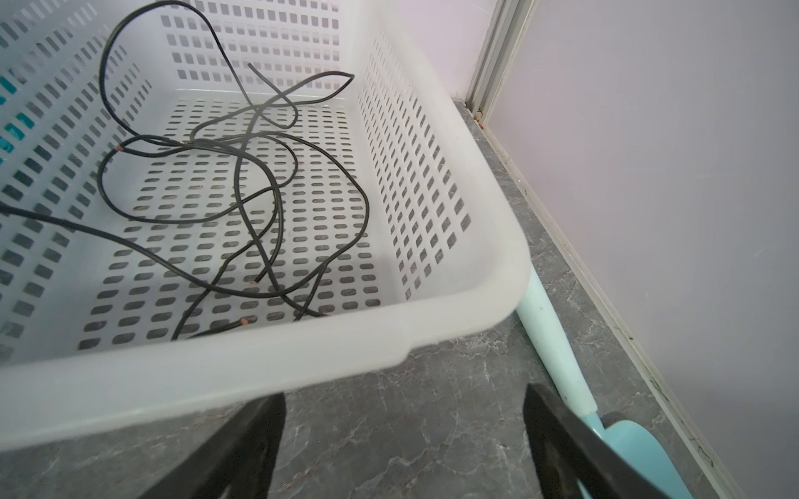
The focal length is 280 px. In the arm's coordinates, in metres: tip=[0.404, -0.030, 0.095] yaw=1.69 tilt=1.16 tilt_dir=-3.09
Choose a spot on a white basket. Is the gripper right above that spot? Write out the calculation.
White basket: at (431, 279)
Where the gripper would land: (379, 434)
Error right in the picture ≈ 0.020 m
Error up in the picture ≈ 0.061 m
Picture right, in the arm's axes = (cos(yaw), sin(yaw)) = (cos(1.69), sin(1.69)) = (-0.119, 0.993)
Picture up, in the arm's axes = (-sin(yaw), cos(yaw)) = (-0.993, -0.119)
Move = error right · picture right + error up · picture up = 0.020 · (-0.119, 0.993) + 0.061 · (-0.993, -0.119) = (-0.063, 0.013) m
Target = tip + move = (0.404, -0.030) + (-0.063, 0.013) = (0.341, -0.017) m
Distance to move = √((-0.063)² + 0.013²) = 0.064 m
Lined up (within 0.02 m)? 0.064 ≥ 0.02, so no
